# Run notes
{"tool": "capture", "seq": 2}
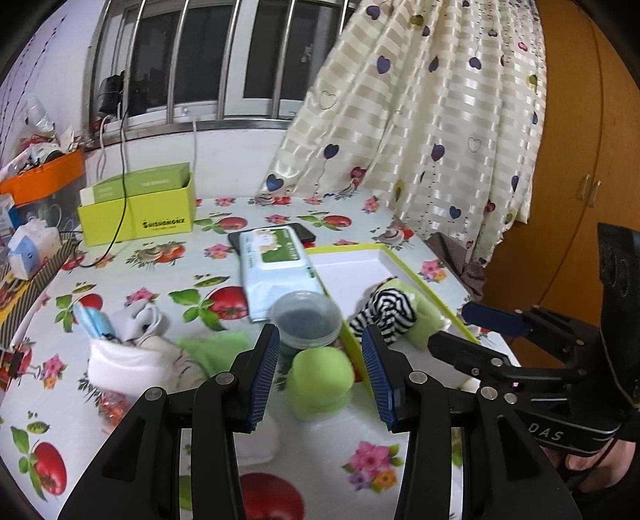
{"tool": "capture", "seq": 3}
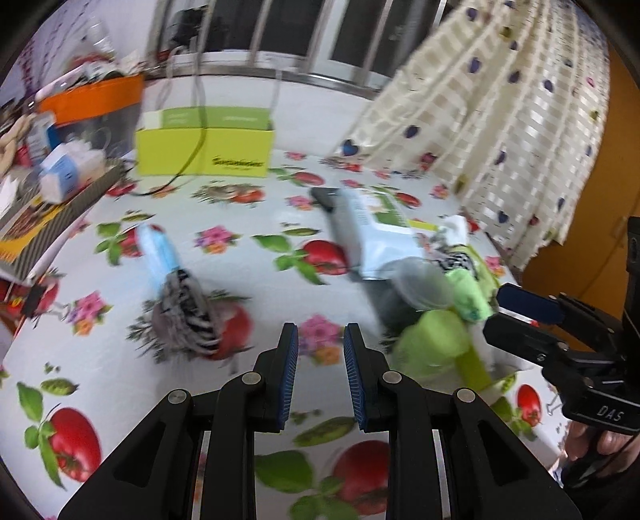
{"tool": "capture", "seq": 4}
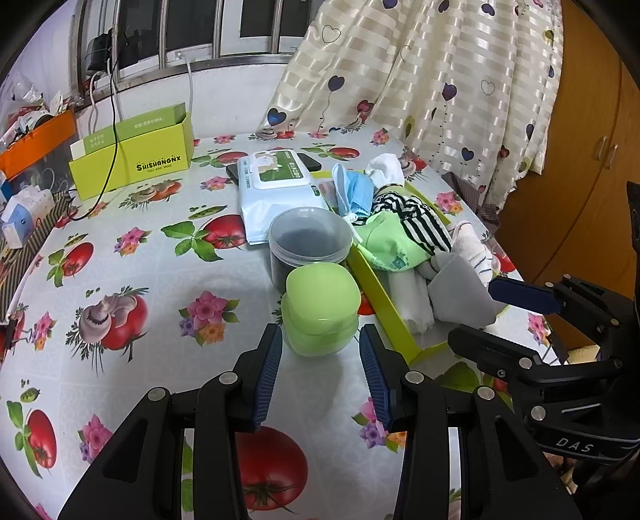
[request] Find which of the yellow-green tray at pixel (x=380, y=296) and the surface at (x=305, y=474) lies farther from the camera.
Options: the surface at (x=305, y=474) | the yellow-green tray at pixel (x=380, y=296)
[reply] the yellow-green tray at pixel (x=380, y=296)
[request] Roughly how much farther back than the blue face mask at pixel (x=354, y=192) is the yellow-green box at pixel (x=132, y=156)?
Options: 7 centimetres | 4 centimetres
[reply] 7 centimetres
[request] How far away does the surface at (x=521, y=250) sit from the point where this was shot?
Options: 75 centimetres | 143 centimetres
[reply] 75 centimetres
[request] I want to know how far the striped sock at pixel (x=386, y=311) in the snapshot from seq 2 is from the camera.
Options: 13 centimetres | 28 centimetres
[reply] 28 centimetres
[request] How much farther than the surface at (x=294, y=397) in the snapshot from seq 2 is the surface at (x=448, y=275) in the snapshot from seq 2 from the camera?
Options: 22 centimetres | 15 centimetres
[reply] 22 centimetres
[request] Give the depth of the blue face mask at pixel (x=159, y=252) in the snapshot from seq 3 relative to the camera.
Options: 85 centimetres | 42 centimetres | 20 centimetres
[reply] 20 centimetres
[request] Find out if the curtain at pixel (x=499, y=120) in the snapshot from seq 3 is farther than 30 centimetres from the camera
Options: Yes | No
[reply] Yes
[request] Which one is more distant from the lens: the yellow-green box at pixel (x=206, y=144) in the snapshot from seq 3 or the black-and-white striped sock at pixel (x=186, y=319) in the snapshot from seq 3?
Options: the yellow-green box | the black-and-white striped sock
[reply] the yellow-green box
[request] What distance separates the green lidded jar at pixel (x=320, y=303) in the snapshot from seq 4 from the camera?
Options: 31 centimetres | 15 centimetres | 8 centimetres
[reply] 15 centimetres
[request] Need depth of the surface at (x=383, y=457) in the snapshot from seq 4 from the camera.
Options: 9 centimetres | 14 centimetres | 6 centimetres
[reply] 14 centimetres
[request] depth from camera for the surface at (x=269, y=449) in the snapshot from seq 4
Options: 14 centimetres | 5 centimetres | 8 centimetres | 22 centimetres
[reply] 14 centimetres
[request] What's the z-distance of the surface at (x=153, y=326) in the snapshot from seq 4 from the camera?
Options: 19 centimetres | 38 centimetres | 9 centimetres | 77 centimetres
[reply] 19 centimetres
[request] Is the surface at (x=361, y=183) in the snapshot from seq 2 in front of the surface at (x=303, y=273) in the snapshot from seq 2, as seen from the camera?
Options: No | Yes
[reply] No
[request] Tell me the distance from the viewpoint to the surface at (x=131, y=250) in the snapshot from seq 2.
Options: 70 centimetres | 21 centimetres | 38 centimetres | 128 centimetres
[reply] 38 centimetres
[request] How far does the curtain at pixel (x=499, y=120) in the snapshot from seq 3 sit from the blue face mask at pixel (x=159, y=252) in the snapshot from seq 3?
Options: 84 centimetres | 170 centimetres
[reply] 84 centimetres
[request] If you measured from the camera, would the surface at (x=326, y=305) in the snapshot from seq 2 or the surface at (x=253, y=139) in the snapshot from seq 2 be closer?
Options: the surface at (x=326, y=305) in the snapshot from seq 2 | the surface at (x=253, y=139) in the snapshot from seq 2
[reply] the surface at (x=326, y=305) in the snapshot from seq 2
